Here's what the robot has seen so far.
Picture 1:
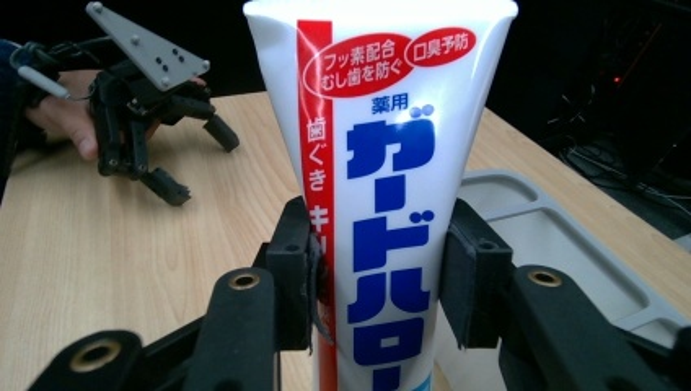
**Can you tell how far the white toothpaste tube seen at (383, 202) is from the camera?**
about 77 millimeters

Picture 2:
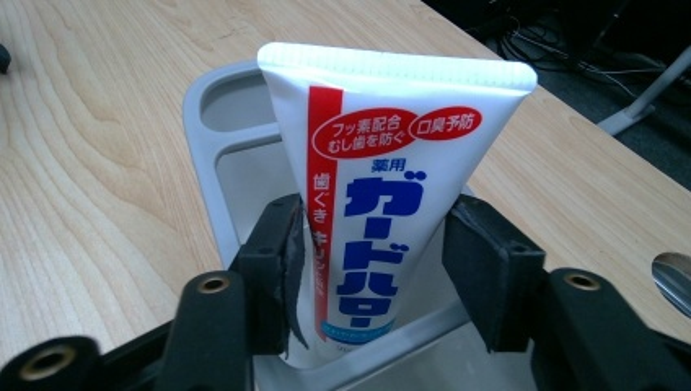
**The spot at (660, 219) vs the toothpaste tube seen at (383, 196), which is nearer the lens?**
the toothpaste tube seen at (383, 196)

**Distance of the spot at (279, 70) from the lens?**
about 64 millimeters

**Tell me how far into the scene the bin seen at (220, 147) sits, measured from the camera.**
about 110 millimeters

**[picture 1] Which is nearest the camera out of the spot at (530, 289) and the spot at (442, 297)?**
the spot at (530, 289)

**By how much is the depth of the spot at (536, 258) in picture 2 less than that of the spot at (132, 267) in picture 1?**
214 millimeters

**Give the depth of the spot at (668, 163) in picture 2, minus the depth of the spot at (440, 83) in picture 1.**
1241 millimeters

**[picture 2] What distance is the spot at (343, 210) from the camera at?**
about 82 millimeters

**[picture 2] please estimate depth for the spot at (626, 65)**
about 1612 millimeters

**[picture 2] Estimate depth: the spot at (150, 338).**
about 63 millimeters

